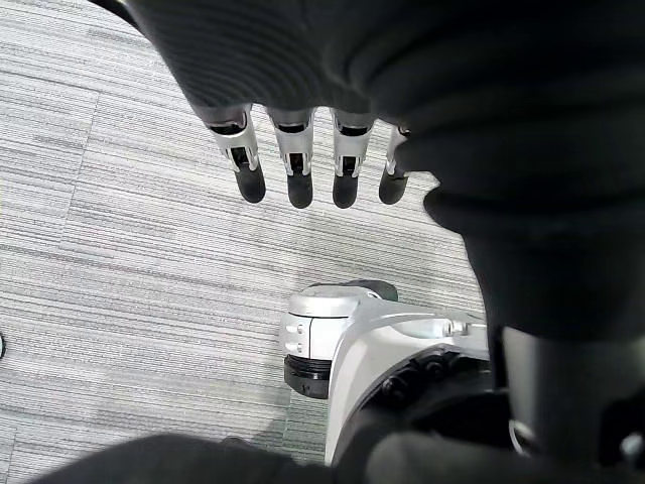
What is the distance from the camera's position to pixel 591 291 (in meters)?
0.065

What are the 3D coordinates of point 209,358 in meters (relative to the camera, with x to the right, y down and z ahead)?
(-0.233, 0.204, 0.581)

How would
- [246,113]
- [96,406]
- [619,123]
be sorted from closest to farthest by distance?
1. [619,123]
2. [246,113]
3. [96,406]

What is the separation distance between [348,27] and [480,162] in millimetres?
36

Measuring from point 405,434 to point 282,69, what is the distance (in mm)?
111

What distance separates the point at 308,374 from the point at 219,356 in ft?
1.207

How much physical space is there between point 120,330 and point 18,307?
18.2cm

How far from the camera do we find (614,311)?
0.216 ft

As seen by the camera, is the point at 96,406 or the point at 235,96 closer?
the point at 235,96

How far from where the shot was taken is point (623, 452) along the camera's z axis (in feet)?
0.241

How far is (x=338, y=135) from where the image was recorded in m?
0.153

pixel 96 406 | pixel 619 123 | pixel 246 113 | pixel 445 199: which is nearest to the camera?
pixel 619 123

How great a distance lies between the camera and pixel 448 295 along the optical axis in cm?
64.9

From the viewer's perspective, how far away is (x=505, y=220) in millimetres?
66

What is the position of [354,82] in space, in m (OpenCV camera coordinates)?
(0.005, -0.038, 0.068)

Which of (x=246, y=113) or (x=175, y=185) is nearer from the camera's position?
(x=246, y=113)

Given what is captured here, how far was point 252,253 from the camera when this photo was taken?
60.1cm

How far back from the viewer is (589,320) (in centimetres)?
6.8

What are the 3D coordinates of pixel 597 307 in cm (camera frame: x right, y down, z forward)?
(5.8, 1.2, 6.6)

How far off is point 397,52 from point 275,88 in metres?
0.036

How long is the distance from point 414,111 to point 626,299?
0.198ft

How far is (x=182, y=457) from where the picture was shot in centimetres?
8.1
